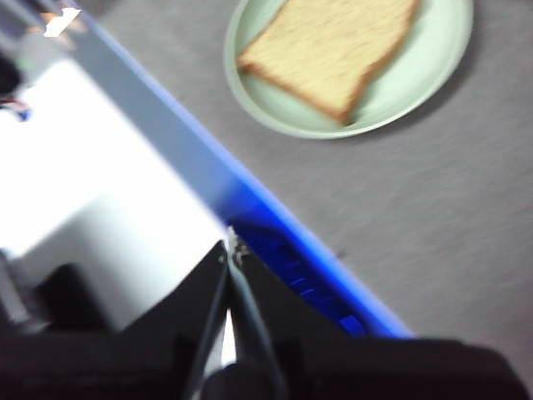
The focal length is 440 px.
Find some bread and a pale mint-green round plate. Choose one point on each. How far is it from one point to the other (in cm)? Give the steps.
Bread: pixel (344, 21), depth ≈ 37.8 cm
Pale mint-green round plate: pixel (430, 53), depth ≈ 36.0 cm
Gap across the image ≈ 7.3 cm
Depth gap = 37.8 − 36.0 = 1.8 cm
Total distance = √(gap across the image² + depth gap²) = √(7.3² + 1.8²) = 7.5 cm
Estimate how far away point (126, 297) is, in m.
0.388
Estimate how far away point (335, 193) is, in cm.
35.6
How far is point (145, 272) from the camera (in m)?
0.389
